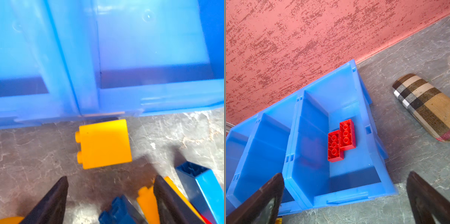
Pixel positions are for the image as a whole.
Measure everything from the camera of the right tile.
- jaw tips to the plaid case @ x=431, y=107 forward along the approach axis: 13.9 centimeters
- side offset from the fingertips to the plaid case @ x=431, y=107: 16.1 centimeters right
